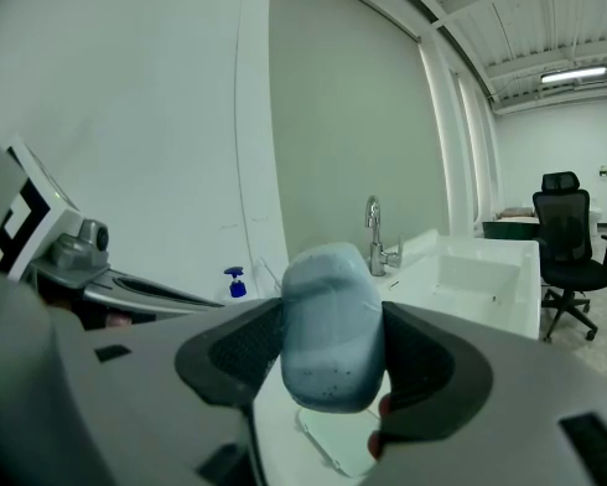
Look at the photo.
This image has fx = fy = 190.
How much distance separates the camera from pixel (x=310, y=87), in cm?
62.7cm.
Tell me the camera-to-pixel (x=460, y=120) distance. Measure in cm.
105.2cm.
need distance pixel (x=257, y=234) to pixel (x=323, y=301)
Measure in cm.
39.1cm.
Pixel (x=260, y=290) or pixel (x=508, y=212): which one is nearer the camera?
Pixel (x=260, y=290).
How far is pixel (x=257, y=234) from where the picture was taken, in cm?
45.4cm.
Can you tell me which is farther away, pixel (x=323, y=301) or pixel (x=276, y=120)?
Pixel (x=276, y=120).
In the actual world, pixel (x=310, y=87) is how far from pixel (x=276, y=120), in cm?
24.1cm.
